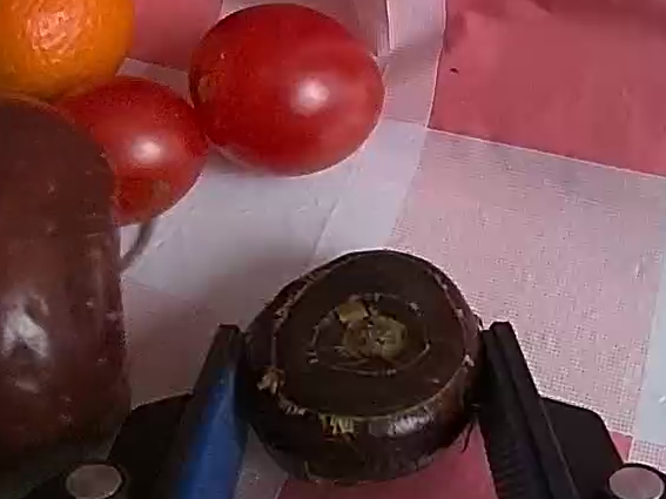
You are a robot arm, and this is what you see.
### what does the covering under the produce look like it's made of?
It looks like woven fabric.

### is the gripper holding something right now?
Yes, it has a dark brown round item between its fingers.

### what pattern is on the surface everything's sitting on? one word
Checkered

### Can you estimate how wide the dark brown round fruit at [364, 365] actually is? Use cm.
3.6 centimeters

